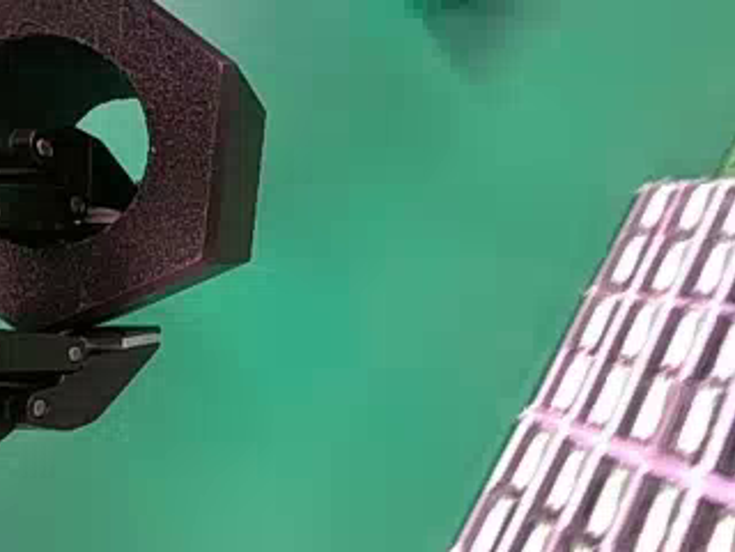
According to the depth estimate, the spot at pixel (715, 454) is 409 mm from the camera.
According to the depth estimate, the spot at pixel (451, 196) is 459 mm from the camera.
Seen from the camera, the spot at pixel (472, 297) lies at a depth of 489 mm.
